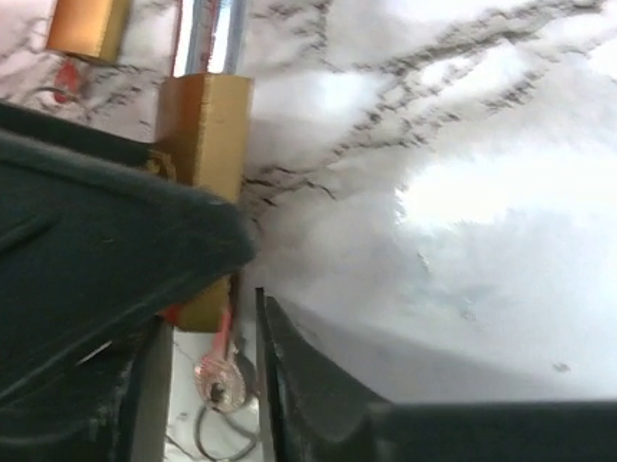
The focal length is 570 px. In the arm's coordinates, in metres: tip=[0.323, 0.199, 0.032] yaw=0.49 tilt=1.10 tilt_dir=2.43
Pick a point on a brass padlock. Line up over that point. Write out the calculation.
Brass padlock: at (206, 98)
Going straight down, the gripper lands at: (213, 312)
Error right in the image ≈ 0.030 m
Error up in the image ≈ 0.039 m
Image right, in the arm's axes = (cos(yaw), sin(yaw)) = (cos(0.49), sin(0.49)) = (0.882, 0.471)
Image up, in the arm's axes = (-sin(yaw), cos(yaw)) = (-0.471, 0.882)
Move = error right * image right + error up * image up = 0.030 * (0.882, 0.471) + 0.039 * (-0.471, 0.882) = (0.008, 0.049) m
Target = tip + move = (0.323, 0.199) + (0.008, 0.049) = (0.331, 0.248) m
Distance to move = sqrt(0.008^2 + 0.049^2) = 0.050 m
Lined up before the move (within 0.02 m)? 0.050 >= 0.02, so no
